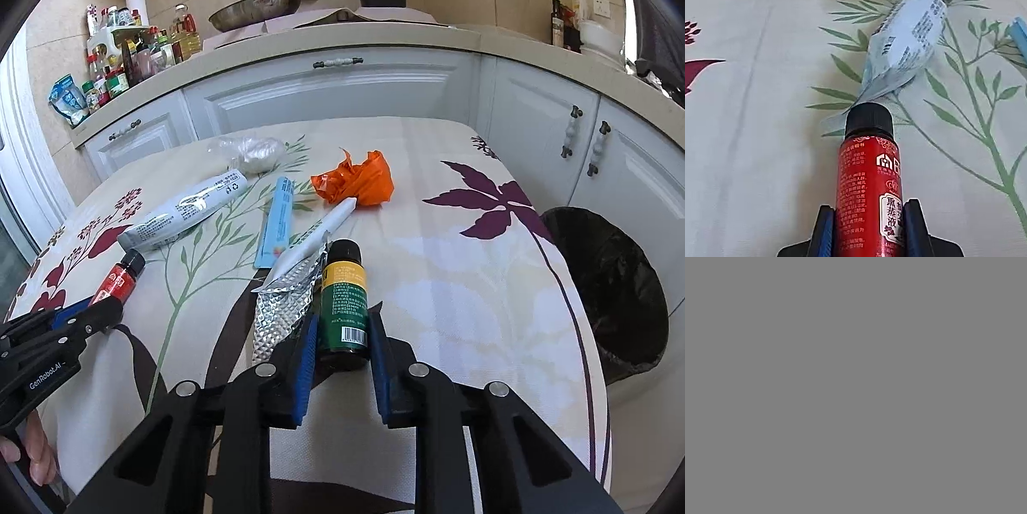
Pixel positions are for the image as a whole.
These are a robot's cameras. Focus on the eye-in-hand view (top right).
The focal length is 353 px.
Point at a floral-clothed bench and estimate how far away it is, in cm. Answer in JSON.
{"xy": [692, 145], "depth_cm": 15.2}
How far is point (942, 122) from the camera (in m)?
0.173
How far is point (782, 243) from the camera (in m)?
0.125
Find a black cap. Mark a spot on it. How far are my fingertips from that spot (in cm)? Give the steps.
Where the fingertips would meet: at (867, 221), depth ≈ 13.1 cm
Black cap: at (869, 120), depth ≈ 13.4 cm
Ahead = object depth - fingertip depth = 13.4 - 13.1 = 0.3 cm
Right of the fingertips ≈ 0.1 cm
Down from the fingertips ≈ -3.8 cm
Distance = √(ahead² + right² + down²) = √(0.3² + 0.1² + (-3.8)²) = 3.8 cm
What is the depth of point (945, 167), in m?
0.154
